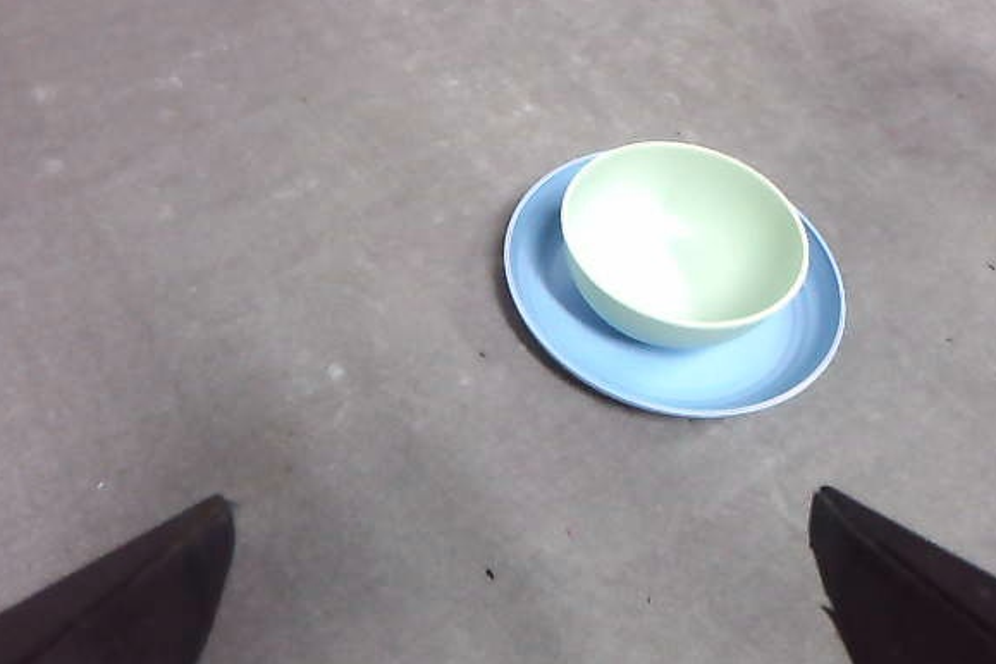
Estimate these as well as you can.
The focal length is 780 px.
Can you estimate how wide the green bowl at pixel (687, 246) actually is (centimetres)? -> 13.3 cm
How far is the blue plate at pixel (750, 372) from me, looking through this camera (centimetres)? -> 43.6 cm
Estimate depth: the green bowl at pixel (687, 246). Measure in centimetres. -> 49.2 cm
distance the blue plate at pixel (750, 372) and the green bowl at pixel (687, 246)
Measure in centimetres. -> 9.7 cm
